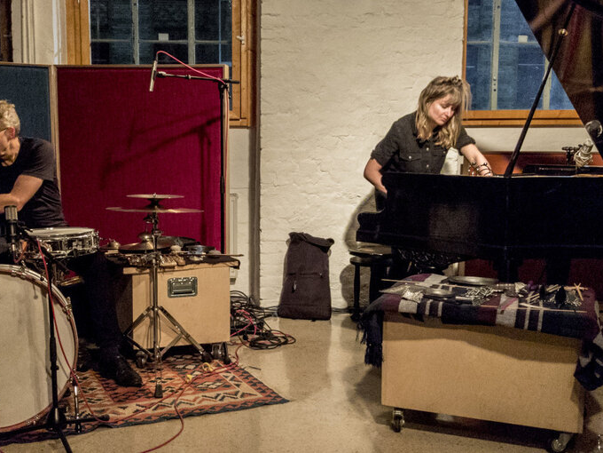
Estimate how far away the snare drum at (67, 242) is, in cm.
277.1
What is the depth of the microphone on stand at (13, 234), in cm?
228.7
